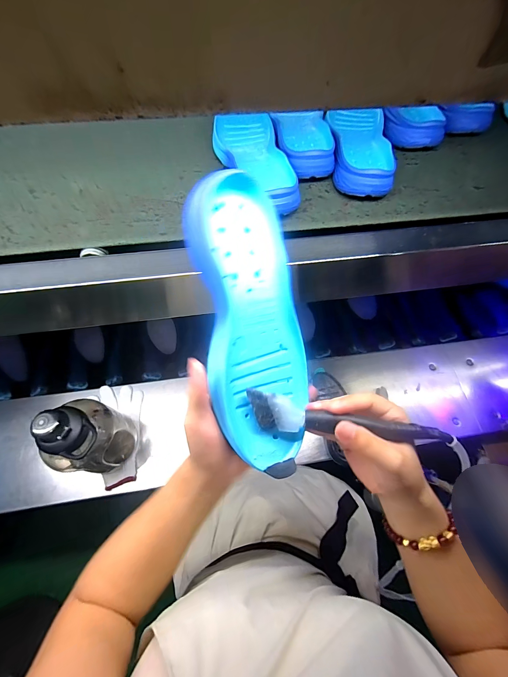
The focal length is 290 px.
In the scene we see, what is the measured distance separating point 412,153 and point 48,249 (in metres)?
0.55

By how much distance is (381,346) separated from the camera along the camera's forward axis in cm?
81.9

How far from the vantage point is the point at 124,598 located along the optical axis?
10.07 inches

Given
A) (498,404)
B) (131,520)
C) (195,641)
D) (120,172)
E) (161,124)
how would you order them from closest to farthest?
1. (195,641)
2. (131,520)
3. (120,172)
4. (161,124)
5. (498,404)

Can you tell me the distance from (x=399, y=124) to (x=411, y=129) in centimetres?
2.2

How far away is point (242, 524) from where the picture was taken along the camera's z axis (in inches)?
16.02

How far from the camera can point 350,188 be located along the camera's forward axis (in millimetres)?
384

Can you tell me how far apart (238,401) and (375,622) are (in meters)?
0.19

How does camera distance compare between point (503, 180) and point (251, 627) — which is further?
point (503, 180)

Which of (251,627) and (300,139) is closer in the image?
(251,627)

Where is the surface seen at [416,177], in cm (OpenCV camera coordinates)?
(24.9, -24.7, 43.6)

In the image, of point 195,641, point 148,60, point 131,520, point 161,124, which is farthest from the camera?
point 161,124

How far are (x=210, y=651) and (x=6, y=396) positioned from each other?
76.5cm

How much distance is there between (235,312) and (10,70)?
180 mm

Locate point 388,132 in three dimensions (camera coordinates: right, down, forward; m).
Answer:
(0.215, -0.330, 0.457)

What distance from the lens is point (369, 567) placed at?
41.0cm

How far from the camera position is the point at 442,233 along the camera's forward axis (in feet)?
1.24

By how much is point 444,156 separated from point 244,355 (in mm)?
484

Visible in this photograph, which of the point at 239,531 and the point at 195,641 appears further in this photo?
the point at 239,531

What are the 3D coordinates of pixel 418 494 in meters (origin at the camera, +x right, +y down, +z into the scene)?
(0.141, 0.134, 0.244)

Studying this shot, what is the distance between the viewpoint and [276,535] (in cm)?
38.3

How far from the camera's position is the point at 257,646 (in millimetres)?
189

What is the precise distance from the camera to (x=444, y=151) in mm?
462
